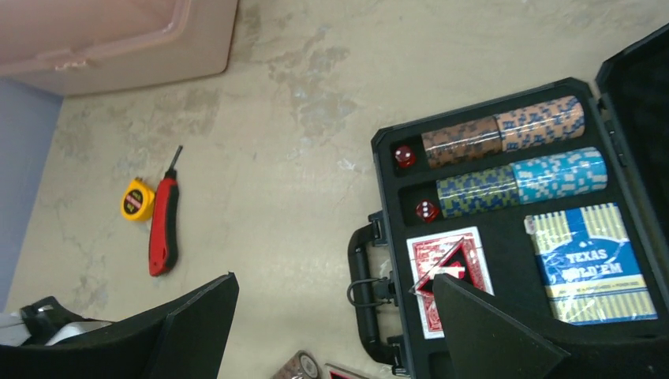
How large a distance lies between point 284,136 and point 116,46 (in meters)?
0.259

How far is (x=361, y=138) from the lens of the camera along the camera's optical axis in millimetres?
434

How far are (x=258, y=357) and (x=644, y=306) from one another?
1.267 feet

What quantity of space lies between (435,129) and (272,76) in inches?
10.87

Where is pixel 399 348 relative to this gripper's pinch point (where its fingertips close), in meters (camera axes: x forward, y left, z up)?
(0.174, -0.058, -0.109)

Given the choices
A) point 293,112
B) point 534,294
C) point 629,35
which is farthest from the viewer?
point 293,112

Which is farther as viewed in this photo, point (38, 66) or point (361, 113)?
point (38, 66)

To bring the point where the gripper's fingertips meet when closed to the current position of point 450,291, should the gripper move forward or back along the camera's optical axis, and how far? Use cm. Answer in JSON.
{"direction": "back", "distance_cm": 2.3}

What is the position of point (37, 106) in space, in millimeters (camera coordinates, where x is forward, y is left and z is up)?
(651, 584, 167)

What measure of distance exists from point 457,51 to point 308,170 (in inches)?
9.35

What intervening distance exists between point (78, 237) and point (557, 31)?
0.760 m

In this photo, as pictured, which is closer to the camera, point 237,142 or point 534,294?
point 534,294

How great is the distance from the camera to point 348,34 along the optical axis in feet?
1.565

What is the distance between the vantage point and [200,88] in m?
0.552

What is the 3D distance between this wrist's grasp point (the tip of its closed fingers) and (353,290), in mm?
243

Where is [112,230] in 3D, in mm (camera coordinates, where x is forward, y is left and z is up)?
(551, 371, -59)

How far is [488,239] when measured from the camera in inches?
12.14

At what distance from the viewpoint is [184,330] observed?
9.2 centimetres

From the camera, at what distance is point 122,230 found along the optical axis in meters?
0.543

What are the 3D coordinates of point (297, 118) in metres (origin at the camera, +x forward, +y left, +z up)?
(0.475, 0.060, 0.105)

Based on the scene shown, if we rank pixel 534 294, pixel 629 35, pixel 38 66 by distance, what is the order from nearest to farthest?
pixel 534 294 → pixel 629 35 → pixel 38 66

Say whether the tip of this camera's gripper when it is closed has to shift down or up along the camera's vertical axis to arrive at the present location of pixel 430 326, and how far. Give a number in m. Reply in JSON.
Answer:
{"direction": "down", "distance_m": 0.082}

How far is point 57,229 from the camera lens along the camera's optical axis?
1.958 feet

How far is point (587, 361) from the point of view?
0.187 ft

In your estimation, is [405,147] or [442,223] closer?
[442,223]

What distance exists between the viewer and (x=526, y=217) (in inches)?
11.85

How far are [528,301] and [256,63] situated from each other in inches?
18.63
